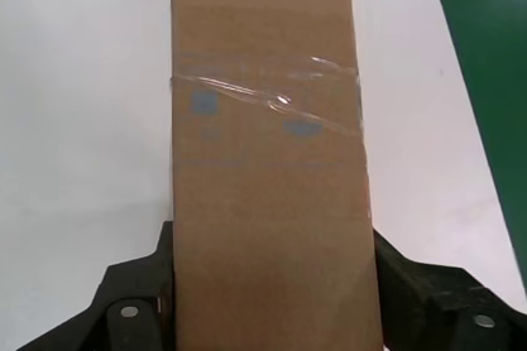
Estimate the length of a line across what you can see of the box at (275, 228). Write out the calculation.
True span ≈ 5.0 cm
Edge pixels: (174, 237), (371, 221)
Span in the image = √((371 − 174)² + (237 − 221)²) = 198 px
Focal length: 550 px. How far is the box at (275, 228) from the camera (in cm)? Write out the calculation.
Distance from the camera = focal length × true span ÷ span in the image = 550 × 5.0 ÷ 198 = 13.9 cm
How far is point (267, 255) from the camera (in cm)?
13.7
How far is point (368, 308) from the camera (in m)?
0.137
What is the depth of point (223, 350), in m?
0.131
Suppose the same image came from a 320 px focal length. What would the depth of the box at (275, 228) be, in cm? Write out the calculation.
Distance from the camera = focal length × true span ÷ span in the image = 320 × 5.0 ÷ 198 = 8.1 cm
